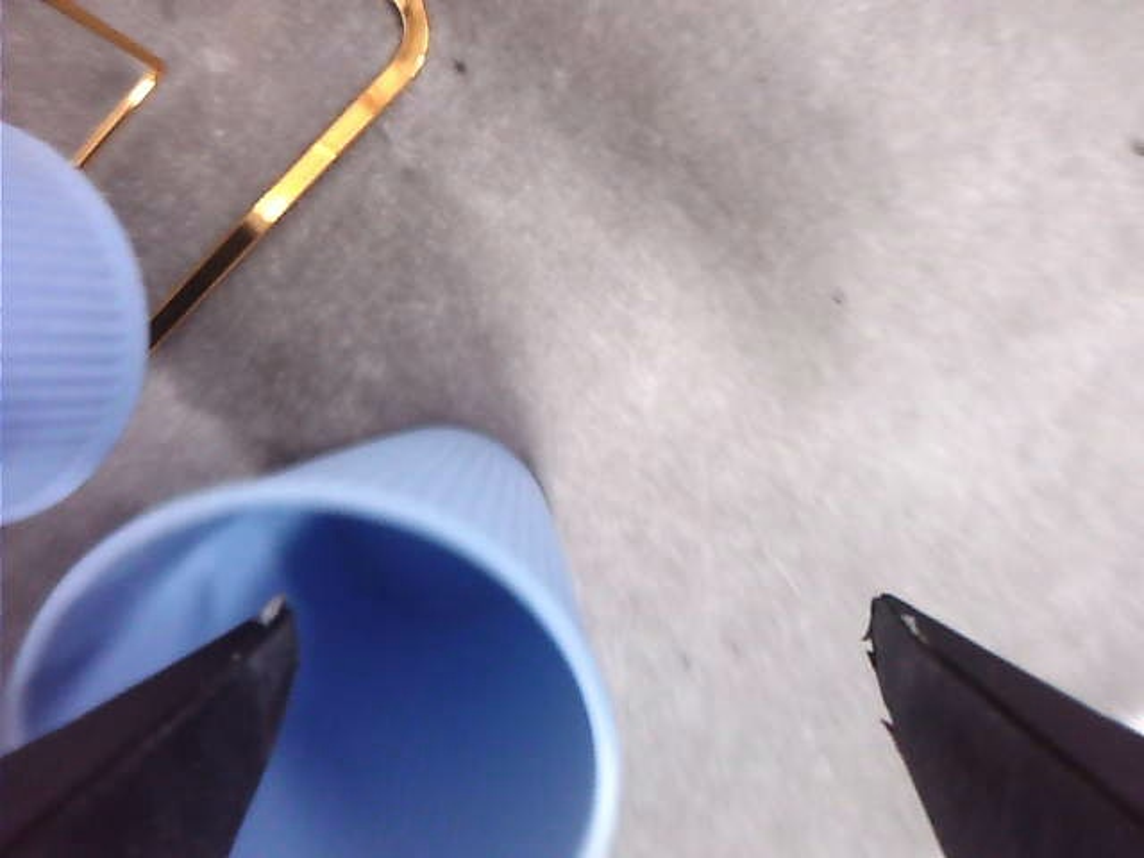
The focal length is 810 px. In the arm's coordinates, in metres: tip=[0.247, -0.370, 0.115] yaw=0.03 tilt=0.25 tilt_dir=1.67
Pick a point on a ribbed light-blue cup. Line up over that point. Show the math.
Ribbed light-blue cup: at (74, 304)
Going straight down, the gripper lands at: (596, 503)
Gap right in the picture: about -0.095 m
Gap up in the picture: about 0.051 m
Picture right, in the arm's axes = (cos(yaw), sin(yaw)) = (cos(0.03), sin(0.03)) = (1.000, 0.030)
Picture up, in the arm's axes = (-sin(yaw), cos(yaw)) = (-0.030, 1.000)
Move = gap right * picture right + gap up * picture up = -0.095 * (1.000, 0.030) + 0.051 * (-0.030, 1.000) = (-0.097, 0.048) m
Target = tip + move = (0.247, -0.370) + (-0.097, 0.048) = (0.150, -0.322) m
Distance to move = sqrt((-0.097)^2 + 0.048^2) = 0.108 m
Lined up before moving (within 0.02 m)? 0.108 >= 0.02, so no
